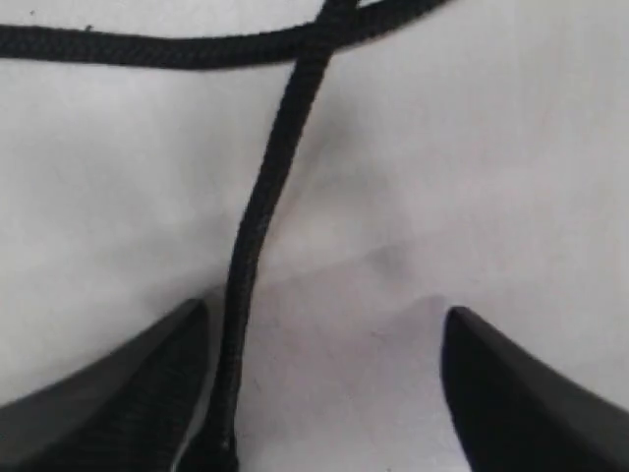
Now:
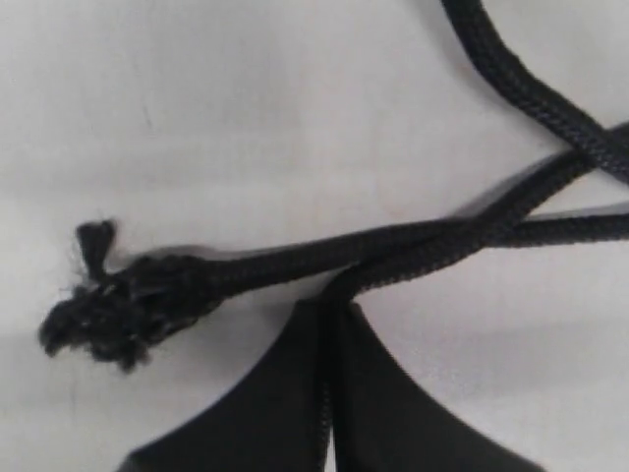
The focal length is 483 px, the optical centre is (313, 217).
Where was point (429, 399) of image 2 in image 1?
on the gripper
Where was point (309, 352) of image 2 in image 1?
on the gripper
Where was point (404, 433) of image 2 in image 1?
on the gripper
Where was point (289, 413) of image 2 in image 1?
on the gripper
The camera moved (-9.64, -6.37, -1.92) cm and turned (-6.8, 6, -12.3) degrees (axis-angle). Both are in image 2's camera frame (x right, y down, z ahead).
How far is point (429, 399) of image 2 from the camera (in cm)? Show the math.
Match in image 1: it moves with the camera, so can't triangulate
Depth: about 7.5 cm
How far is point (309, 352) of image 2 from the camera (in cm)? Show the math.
Match in image 1: it moves with the camera, so can't triangulate
Depth: about 9.2 cm
